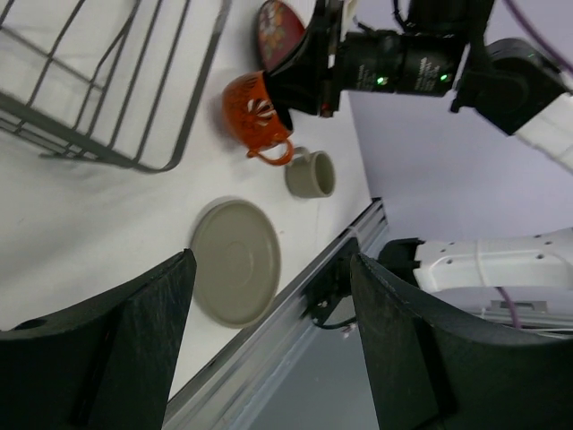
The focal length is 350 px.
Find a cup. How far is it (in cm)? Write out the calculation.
Location: (311, 175)
Endpoints: (310, 152), (310, 198)
Apparent size = 198 - 152 = 46 px
Actual size ≈ 6.4 cm
Distance = focal length × actual size / apparent size = 350 × 6.4 / 46 = 48.7 cm
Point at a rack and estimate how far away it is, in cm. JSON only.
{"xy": [76, 103], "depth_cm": 27.7}
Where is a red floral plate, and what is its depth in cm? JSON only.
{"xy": [279, 29], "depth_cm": 51.8}
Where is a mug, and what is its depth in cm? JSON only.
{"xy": [257, 123], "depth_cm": 35.7}
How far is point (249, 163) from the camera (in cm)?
44.9
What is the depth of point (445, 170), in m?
0.733
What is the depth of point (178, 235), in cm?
35.0
